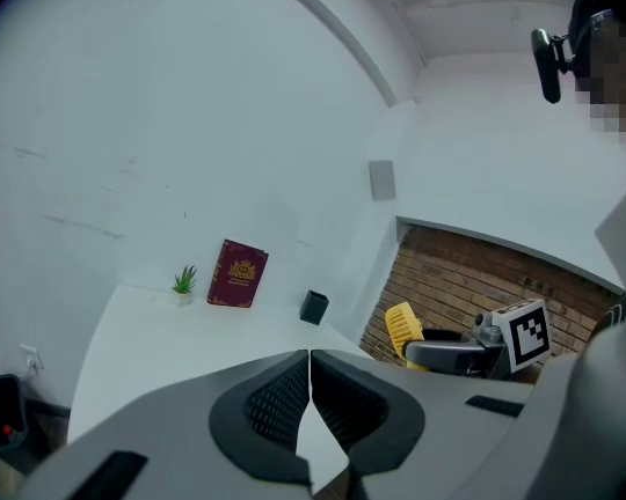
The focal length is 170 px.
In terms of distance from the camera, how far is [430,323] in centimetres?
76.7

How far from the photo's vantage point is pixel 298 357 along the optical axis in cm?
9.2

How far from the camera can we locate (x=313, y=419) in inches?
9.64

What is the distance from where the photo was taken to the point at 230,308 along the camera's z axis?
541 mm

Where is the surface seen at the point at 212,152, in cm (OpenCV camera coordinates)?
(-29.2, -29.7, 44.4)

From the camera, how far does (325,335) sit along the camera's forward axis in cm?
63.7

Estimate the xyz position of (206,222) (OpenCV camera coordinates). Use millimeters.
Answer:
(-324, -89, 486)

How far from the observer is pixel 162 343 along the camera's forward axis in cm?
26.6

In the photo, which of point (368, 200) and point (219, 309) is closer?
point (219, 309)

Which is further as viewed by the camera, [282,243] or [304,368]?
[282,243]

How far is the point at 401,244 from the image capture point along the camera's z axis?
1015 mm

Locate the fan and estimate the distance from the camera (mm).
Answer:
(400, 329), 193 mm

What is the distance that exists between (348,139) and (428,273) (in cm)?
80.6

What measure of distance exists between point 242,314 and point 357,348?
458mm

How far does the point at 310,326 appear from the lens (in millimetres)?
662

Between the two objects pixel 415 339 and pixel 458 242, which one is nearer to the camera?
pixel 415 339

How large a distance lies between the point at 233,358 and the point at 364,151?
1.04m

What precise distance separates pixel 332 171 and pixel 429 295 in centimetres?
79.7
